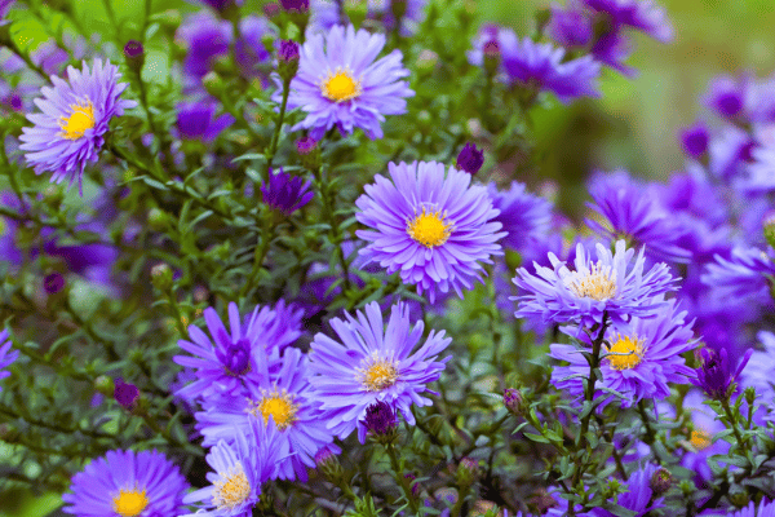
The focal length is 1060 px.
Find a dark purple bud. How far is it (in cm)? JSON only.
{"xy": [718, 372], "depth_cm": 22.7}
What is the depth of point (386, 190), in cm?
24.8
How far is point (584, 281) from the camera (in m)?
0.227
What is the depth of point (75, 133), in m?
0.253
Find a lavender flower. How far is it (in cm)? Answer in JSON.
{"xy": [593, 287], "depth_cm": 22.5}
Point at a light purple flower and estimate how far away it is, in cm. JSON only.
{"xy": [429, 226], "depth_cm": 24.5}
